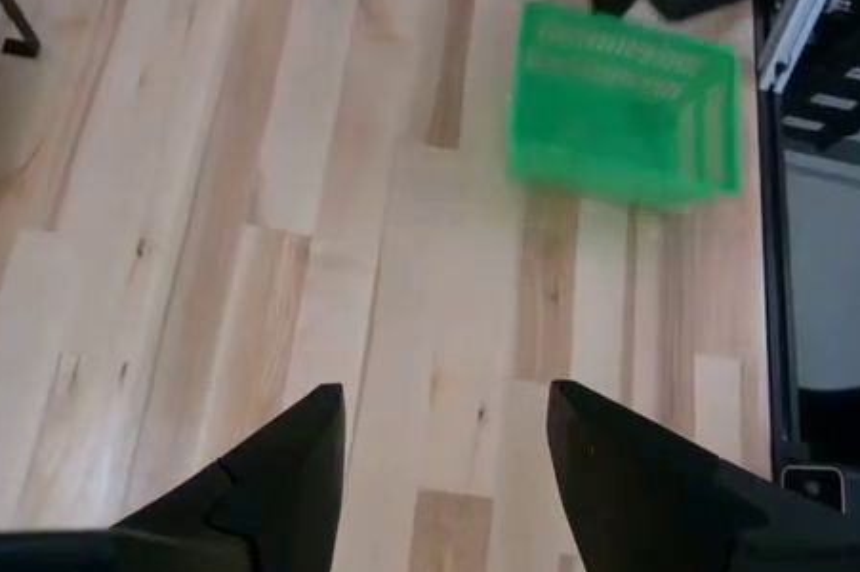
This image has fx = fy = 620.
Query: Grasp planning: width of the loose green basket near [624, 102]?
Result: 0.167 m
Query: camera to the loose green basket near [624, 102] distance pls
Result: 0.473 m
